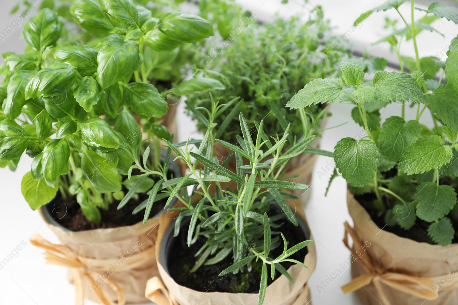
The extra depth of pixel x=285, y=34 over pixel x=452, y=253 is 12 centimetres.
The basil leaf at x=184, y=27 sits 44 centimetres from the camera.
In this photo, of pixel x=227, y=87 and the green leaf at x=318, y=93, the one closer to the camera is the green leaf at x=318, y=93.
The plant pot at x=291, y=167 lies at roughly 57 centimetres from the camera.
From where the picture was taken, the potted herb plant at x=271, y=82 is about 54 centimetres away.
In this image, the depth of pixel x=210, y=231 is roughly 47 centimetres.
As the crow flies, the basil leaf at x=184, y=27 to the plant pot at x=291, y=167 is 21 centimetres.
